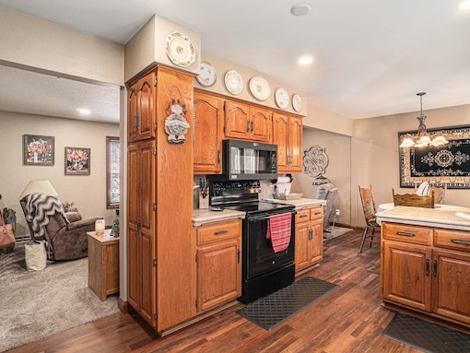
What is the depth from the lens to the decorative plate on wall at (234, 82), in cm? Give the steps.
Edges: (233, 69), (233, 95)
Real size across the view ≈ 28.9 cm
Apparent size = 95 - 69 = 26 px
Focal length ≈ 270 px
Distance from the camera = focal length × real size / apparent size = 270 × 28.9 / 26 = 300.1 cm
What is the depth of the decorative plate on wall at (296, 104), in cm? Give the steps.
Edges: (296, 93), (296, 112)
Real size across the view ≈ 26.8 cm
Apparent size = 112 - 93 = 19 px
Distance from the camera = focal length × real size / apparent size = 270 × 26.8 / 19 = 380.8 cm
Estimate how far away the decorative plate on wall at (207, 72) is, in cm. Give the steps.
Edges: (206, 61), (206, 87)
Real size across the view ≈ 26.9 cm
Apparent size = 87 - 61 = 26 px
Distance from the camera = focal length × real size / apparent size = 270 × 26.9 / 26 = 279.3 cm
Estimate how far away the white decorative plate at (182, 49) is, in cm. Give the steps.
Edges: (181, 32), (181, 67)
Real size across the view ≈ 29.5 cm
Apparent size = 67 - 32 = 35 px
Distance from the camera = focal length × real size / apparent size = 270 × 29.5 / 35 = 227.6 cm
